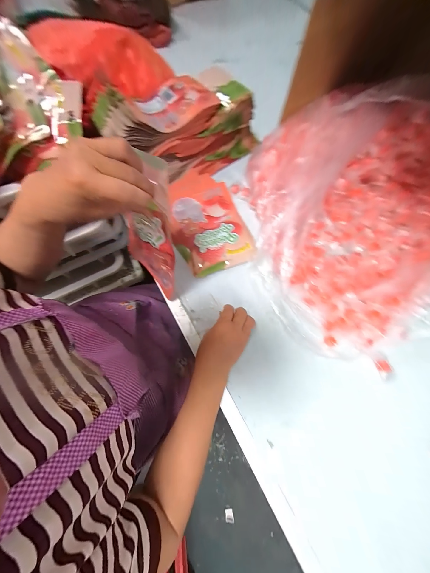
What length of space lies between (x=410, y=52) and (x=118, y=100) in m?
0.60

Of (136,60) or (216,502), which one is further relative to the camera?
(216,502)

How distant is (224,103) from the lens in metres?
0.42

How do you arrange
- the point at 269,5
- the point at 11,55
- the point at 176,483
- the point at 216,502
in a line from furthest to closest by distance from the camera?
the point at 216,502
the point at 269,5
the point at 11,55
the point at 176,483

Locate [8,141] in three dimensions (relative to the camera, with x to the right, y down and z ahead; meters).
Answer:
(-0.275, -0.193, 0.255)

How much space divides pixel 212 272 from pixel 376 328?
329 mm

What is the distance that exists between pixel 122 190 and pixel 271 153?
36.6 centimetres

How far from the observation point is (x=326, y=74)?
1.261ft

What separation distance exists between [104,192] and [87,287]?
502 mm

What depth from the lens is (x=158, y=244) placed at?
0.29m

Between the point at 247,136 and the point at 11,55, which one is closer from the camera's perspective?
the point at 11,55

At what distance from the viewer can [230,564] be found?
2.506 ft

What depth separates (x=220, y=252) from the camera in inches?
16.41

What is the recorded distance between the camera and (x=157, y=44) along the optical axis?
1.910ft

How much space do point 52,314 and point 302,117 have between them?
0.56m

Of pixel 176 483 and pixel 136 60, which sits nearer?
pixel 176 483

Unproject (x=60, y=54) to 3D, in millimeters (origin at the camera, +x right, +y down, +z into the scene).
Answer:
(-312, -469, 388)

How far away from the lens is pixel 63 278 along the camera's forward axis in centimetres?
53.4

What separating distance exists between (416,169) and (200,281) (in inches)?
19.98

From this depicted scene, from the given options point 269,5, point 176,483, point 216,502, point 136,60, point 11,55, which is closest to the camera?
point 176,483

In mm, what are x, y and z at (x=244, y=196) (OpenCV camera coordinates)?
(73, -223, 477)

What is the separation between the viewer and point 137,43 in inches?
16.50

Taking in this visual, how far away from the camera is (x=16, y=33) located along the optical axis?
33.3 cm
